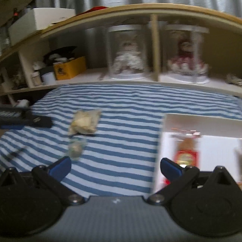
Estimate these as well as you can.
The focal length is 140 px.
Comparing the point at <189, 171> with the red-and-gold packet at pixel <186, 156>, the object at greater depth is the red-and-gold packet at pixel <186, 156>.
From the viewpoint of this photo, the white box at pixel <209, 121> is 256 millimeters away.
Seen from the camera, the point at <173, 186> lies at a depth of 65 millimeters.
